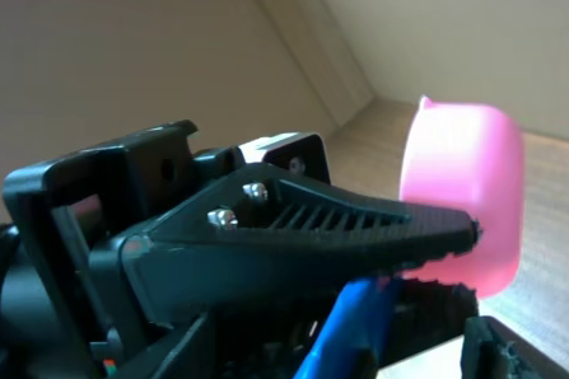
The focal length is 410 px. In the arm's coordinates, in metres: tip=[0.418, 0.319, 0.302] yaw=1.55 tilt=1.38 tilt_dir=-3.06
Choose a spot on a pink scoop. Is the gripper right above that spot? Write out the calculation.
Pink scoop: pixel (461, 171)
Where the gripper would land: (345, 334)
Error right in the image ≈ 0.037 m
Error up in the image ≈ 0.044 m
Image right, in the arm's axes = (cos(yaw), sin(yaw)) = (cos(1.55), sin(1.55)) = (0.021, 1.000)
Image up, in the arm's axes = (-sin(yaw), cos(yaw)) = (-1.000, 0.021)
Move = error right × image right + error up × image up = 0.037 × (0.021, 1.000) + 0.044 × (-1.000, 0.021) = (-0.043, 0.038) m
Goal = tip + move = (0.418, 0.319) + (-0.043, 0.038) = (0.375, 0.357) m
Distance to move = √((-0.043)² + 0.038²) = 0.057 m
Lined up (within 0.02 m)? 0.057 ≥ 0.02, so no
